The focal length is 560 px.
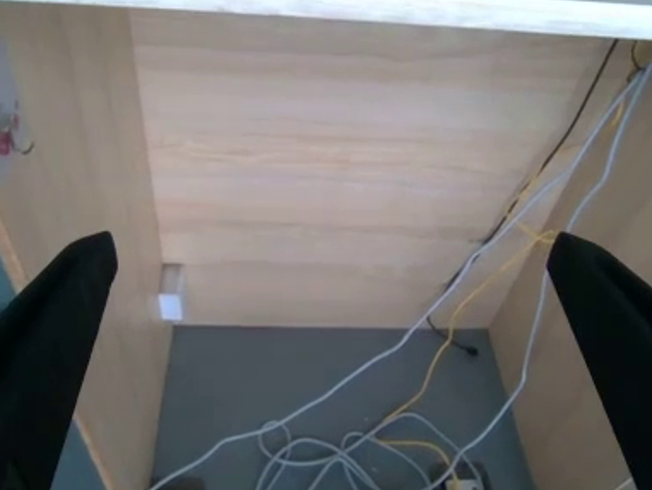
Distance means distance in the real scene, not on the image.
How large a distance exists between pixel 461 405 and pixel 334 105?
67.7cm

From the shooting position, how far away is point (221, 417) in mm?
1106

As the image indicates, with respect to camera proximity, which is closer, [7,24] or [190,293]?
[7,24]

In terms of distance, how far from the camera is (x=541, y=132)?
956 mm

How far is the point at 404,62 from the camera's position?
2.801ft

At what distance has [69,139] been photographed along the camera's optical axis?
0.519 m

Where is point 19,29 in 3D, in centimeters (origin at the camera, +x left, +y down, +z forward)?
(22.3, -15.6, 41.3)

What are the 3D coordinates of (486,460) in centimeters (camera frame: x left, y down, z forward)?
(-31.7, 42.4, 112.6)

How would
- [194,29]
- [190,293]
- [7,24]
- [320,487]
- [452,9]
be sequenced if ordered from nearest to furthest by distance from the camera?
[452,9] < [7,24] < [194,29] < [320,487] < [190,293]

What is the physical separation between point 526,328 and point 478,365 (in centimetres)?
15.5

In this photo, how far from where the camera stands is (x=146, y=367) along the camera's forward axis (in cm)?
94.3

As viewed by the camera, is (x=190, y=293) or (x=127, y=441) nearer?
(x=127, y=441)

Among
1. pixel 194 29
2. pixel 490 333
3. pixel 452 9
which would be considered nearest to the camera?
pixel 452 9

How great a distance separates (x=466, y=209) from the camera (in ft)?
3.483

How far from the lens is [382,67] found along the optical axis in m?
0.857

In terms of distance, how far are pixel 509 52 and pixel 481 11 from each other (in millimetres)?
634

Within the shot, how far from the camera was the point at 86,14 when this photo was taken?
0.586 metres

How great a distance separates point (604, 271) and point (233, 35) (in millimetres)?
767

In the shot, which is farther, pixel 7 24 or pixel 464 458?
pixel 464 458

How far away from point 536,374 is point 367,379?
33.1cm

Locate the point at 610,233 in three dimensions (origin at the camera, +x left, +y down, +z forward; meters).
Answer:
(-0.447, -0.016, 0.929)

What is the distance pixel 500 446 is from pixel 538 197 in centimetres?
49.7

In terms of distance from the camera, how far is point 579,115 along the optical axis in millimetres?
933
